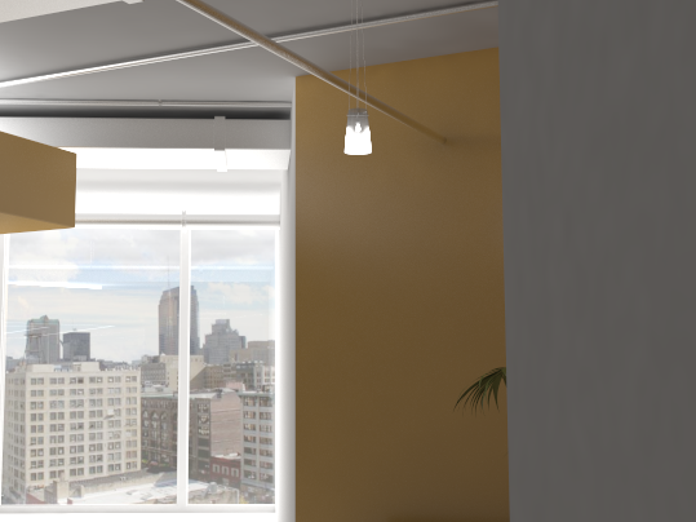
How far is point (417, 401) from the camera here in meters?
9.16

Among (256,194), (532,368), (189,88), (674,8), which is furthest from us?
(256,194)

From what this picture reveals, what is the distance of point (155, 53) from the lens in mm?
9234

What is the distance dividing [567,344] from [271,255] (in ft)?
54.5

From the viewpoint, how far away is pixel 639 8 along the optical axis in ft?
3.55

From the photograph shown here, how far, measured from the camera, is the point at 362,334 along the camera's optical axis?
943cm

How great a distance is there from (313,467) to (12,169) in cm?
361

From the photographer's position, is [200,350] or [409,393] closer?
[409,393]

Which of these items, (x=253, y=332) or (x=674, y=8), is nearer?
(x=674, y=8)

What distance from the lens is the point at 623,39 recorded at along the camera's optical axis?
1.13m

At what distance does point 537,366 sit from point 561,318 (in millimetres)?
128

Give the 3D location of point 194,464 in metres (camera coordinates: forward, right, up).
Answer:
(17.40, -2.34, -3.10)

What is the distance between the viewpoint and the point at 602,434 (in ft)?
3.92

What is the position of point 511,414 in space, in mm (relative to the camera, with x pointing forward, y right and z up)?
(1606, 227, -213)

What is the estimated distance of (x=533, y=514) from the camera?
1480mm

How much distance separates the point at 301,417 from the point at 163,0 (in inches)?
143

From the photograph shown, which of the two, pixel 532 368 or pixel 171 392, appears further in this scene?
pixel 171 392

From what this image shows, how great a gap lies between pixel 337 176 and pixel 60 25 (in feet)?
8.56

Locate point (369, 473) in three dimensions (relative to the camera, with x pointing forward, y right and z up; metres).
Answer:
(9.27, 0.17, -1.71)

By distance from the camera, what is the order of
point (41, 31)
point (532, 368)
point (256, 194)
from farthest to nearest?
point (256, 194), point (41, 31), point (532, 368)

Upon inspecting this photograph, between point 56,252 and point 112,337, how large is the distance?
1.60 meters

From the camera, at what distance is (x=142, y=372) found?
17494mm

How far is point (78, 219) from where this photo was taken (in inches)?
592
